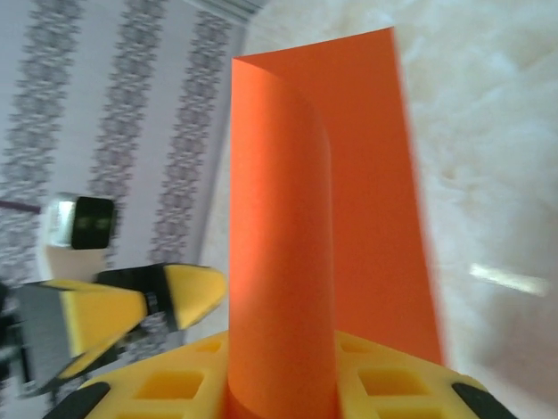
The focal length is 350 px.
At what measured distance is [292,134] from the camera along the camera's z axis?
0.225 ft

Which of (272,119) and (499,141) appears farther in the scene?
(499,141)

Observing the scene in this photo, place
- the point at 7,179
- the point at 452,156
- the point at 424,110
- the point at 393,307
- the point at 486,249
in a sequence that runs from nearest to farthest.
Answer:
the point at 393,307 < the point at 486,249 < the point at 452,156 < the point at 424,110 < the point at 7,179

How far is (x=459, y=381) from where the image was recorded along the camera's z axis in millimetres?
63

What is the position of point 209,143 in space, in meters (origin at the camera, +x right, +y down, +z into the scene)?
(-0.146, -0.137, 0.733)

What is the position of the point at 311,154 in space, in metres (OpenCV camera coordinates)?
(0.006, -0.011, 0.070)

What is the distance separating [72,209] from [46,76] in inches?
20.57

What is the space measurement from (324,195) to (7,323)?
210 mm

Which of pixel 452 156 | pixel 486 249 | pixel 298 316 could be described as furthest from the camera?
pixel 452 156

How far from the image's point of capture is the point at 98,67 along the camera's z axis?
2.144 feet

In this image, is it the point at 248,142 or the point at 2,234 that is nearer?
the point at 248,142

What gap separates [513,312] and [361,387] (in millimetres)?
176

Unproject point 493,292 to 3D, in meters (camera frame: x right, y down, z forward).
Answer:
(0.126, 0.049, 0.203)

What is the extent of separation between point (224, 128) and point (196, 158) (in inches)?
3.40

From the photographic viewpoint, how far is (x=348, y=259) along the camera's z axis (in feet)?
0.430

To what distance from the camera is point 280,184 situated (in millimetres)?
66

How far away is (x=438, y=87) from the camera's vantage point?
10.48 inches

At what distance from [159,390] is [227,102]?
73.0 centimetres

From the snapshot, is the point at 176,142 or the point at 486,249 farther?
the point at 176,142

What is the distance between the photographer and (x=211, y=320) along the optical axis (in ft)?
1.959

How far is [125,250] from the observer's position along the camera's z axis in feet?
2.247

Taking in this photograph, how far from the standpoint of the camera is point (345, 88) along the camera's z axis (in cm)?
14.9

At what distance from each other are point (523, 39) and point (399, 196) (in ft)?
0.540
